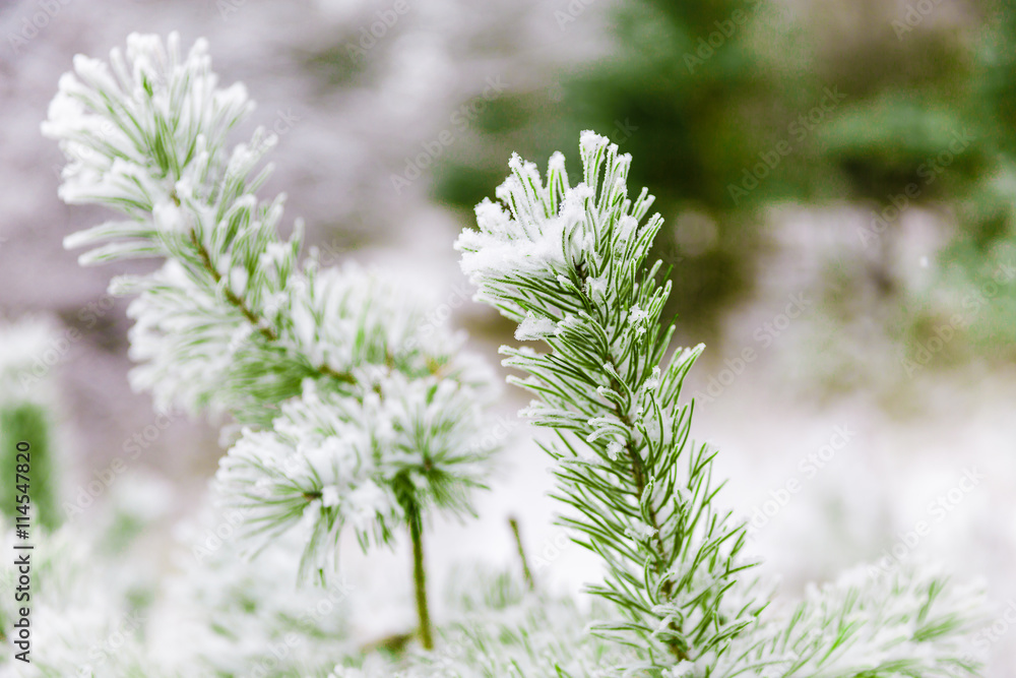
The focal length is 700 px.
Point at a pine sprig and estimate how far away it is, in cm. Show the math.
Position in the image: (262, 315)
Edges: (75, 59), (421, 592)
Apparent size = √((421 - 75)² + (592 - 59)²) = 635 px
True size ≈ 28.0 cm
Depth = focal length × true size / apparent size = 700 × 28.0 / 635 = 30.9 cm
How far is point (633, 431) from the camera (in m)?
0.269
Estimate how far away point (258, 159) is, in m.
0.305
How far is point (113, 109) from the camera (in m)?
0.300
